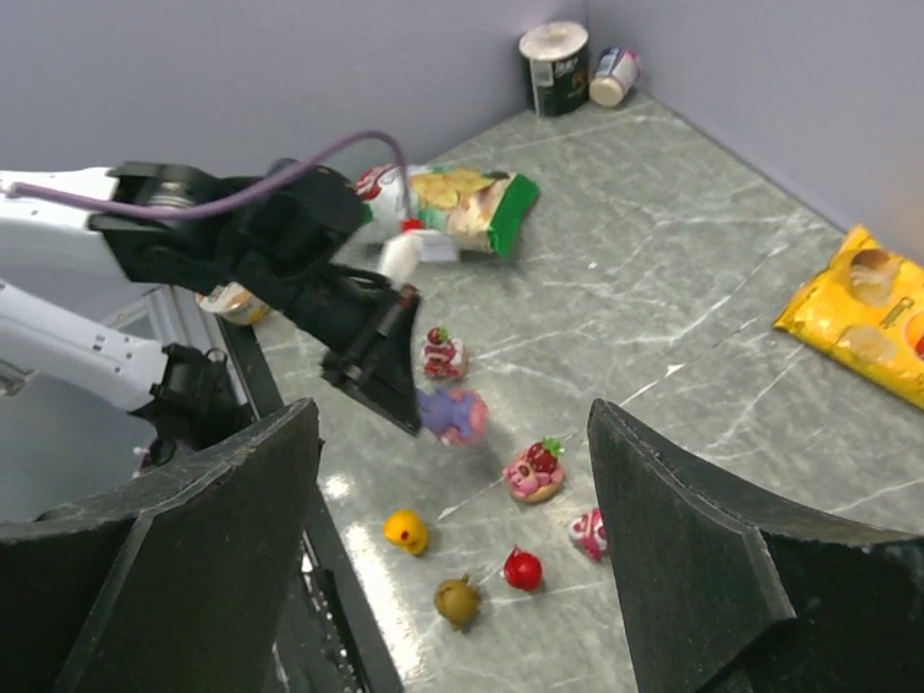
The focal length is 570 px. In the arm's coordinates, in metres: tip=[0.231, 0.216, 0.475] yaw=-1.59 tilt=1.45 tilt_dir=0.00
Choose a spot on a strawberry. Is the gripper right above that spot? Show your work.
Strawberry: at (543, 454)
Where the gripper would land: (554, 624)
Error right in the image ≈ 0.002 m
Error up in the image ≈ 0.150 m
Image right, in the arm's axes = (cos(yaw), sin(yaw)) = (cos(-1.59), sin(-1.59)) = (-0.019, -1.000)
Image up, in the arm's axes = (-sin(yaw), cos(yaw)) = (1.000, -0.019)
Move = error right × image right + error up × image up = 0.002 × (-0.019, -1.000) + 0.150 × (1.000, -0.019) = (0.150, -0.005) m
Goal = tip + move = (0.231, 0.216) + (0.150, -0.005) = (0.381, 0.211) m
Length of the move = √(0.150² + (-0.005)²) = 0.150 m
Lined up (within 0.02 m)? 0.150 ≥ 0.02, so no
